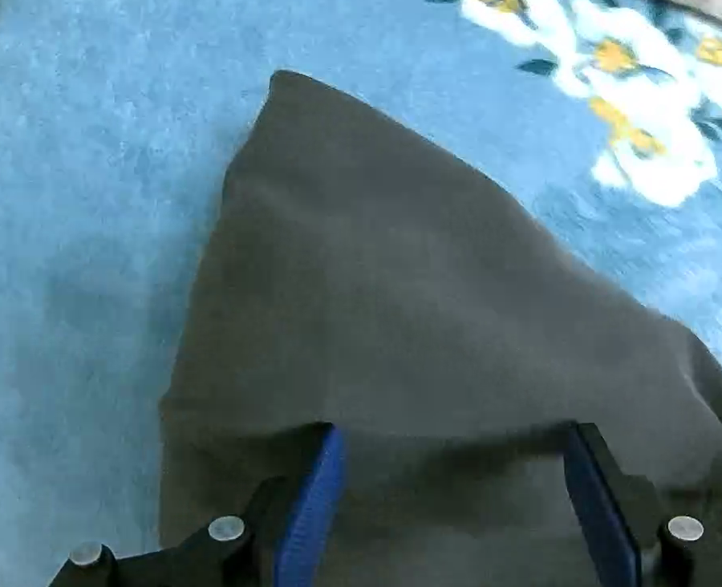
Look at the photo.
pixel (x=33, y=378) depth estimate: 18.7 centimetres
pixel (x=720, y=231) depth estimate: 20.6 centimetres
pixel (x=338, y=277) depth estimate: 12.1 centimetres
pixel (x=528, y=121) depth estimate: 19.8 centimetres
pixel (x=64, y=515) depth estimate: 19.0 centimetres
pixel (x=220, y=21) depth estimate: 18.6 centimetres
